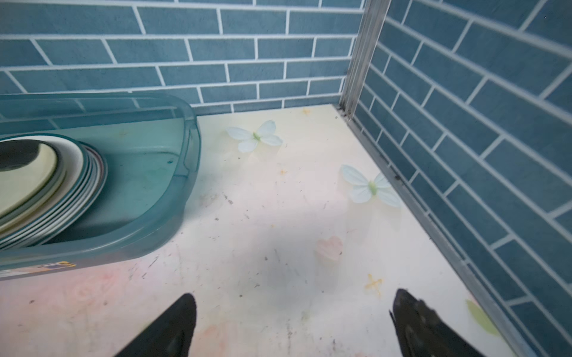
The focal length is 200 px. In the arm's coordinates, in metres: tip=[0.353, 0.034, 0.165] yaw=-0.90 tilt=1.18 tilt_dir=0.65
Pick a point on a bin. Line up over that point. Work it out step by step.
Bin: pixel (173, 201)
Going straight down, the gripper lands at: (280, 340)
Error right in the image: about -0.120 m
Error up in the image: about 0.102 m
Image right, in the arm's axes = (cos(yaw), sin(yaw)) = (cos(-0.90), sin(-0.90)) = (0.622, -0.783)
Image up, in the arm's axes = (-sin(yaw), cos(yaw)) = (0.783, 0.622)
Move = error right * image right + error up * image up = -0.120 * (0.622, -0.783) + 0.102 * (0.783, 0.622) = (0.005, 0.157) m
Target = tip + move = (0.353, 0.034) + (0.005, 0.157) = (0.358, 0.191) m
Length of the move = sqrt(0.005^2 + 0.157^2) = 0.157 m
Lined up already (within 0.02 m)? 0.157 >= 0.02, so no
